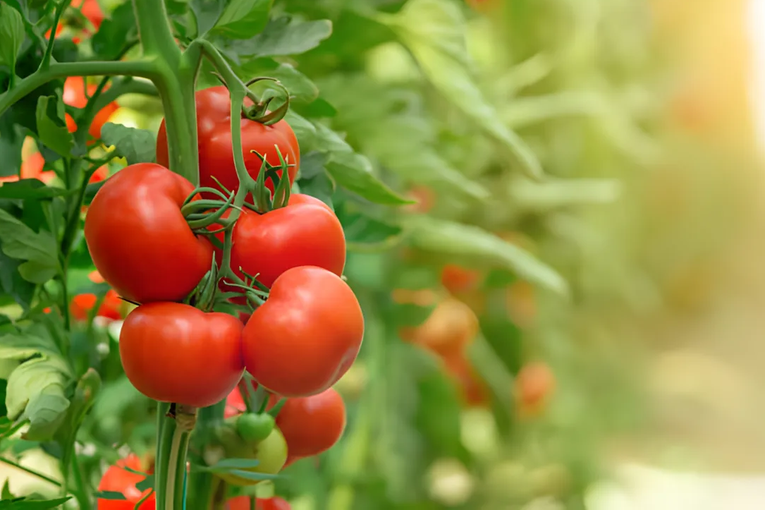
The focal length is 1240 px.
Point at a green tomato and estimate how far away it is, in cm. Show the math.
Location: (260, 453)
Opposite edges: (221, 478), (284, 443)
Size in pixels = sqrt((284 - 221)**2 + (478 - 443)**2) = 72 px
True size ~ 4.0 cm
Depth = focal length * true size / size in pixels = 1240 * 4.0 / 72 = 68.9 cm
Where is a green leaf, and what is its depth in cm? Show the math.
Location: (453, 68)
Opposite edges: (407, 3), (533, 177)
Size in pixels = sqrt((533 - 407)**2 + (177 - 3)**2) = 215 px
True size ~ 16.5 cm
Depth = focal length * true size / size in pixels = 1240 * 16.5 / 215 = 95.2 cm
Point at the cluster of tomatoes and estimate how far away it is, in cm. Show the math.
Location: (253, 290)
Opposite edges: (163, 122), (295, 460)
Size in pixels = sqrt((295 - 163)**2 + (460 - 122)**2) = 363 px
True size ~ 17.8 cm
Depth = focal length * true size / size in pixels = 1240 * 17.8 / 363 = 60.8 cm
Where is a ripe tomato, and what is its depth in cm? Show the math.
Location: (222, 145)
Opposite edges: (160, 128), (298, 154)
Size in pixels = sqrt((298 - 160)**2 + (154 - 128)**2) = 140 px
True size ~ 7.4 cm
Depth = focal length * true size / size in pixels = 1240 * 7.4 / 140 = 65.5 cm
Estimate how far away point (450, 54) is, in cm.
95.4
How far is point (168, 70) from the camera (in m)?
0.643
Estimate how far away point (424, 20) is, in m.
0.963
